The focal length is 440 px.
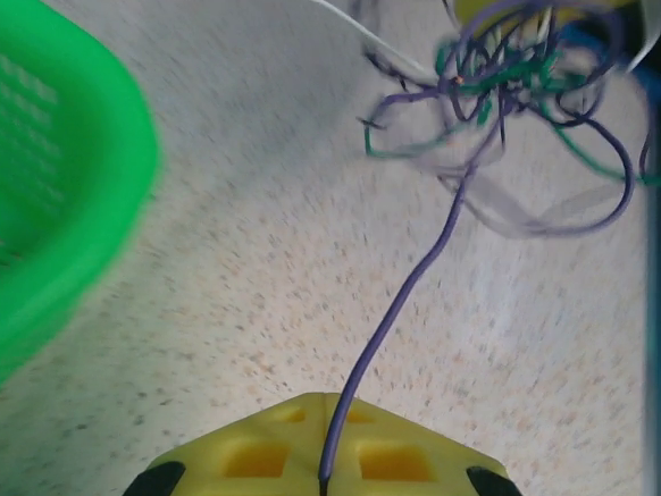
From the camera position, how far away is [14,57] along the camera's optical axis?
141mm

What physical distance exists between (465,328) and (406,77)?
20.3 cm

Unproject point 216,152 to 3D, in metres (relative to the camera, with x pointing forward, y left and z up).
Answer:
(0.254, 0.066, 0.055)

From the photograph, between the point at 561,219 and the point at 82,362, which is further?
the point at 561,219

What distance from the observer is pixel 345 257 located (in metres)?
0.242

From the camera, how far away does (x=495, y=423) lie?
215 mm

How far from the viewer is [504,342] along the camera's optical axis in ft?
0.792

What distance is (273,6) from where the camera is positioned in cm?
34.2

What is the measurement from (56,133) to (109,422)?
0.365 ft

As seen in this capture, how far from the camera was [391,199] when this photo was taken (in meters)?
0.273

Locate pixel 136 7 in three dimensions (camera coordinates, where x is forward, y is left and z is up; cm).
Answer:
(29.9, 13.3, 16.5)

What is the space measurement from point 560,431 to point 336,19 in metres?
0.327

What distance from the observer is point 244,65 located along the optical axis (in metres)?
0.300

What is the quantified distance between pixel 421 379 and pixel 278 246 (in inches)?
3.89

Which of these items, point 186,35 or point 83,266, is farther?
point 186,35

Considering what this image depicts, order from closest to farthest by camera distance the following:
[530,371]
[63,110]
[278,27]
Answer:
[63,110] < [530,371] < [278,27]

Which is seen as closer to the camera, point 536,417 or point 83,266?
point 83,266

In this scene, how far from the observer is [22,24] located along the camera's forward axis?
0.447ft

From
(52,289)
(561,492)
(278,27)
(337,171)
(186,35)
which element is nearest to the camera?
(52,289)

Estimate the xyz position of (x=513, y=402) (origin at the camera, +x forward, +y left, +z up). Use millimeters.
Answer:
(224, -93, -78)

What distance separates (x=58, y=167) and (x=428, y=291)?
0.185m

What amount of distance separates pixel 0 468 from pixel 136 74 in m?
0.219

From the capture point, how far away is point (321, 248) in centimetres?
24.1
